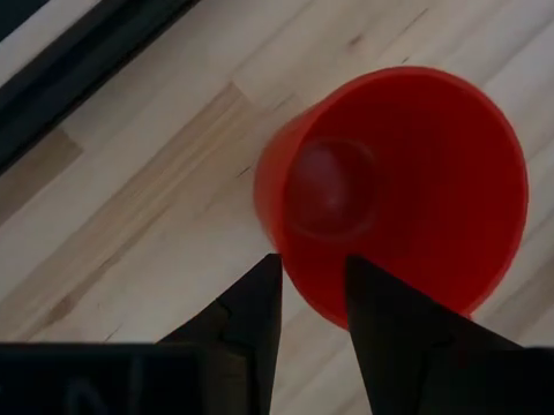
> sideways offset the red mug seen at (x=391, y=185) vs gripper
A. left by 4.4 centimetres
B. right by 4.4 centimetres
B
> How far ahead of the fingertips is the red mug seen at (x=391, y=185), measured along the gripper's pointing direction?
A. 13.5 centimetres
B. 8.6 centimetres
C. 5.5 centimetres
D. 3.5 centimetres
B
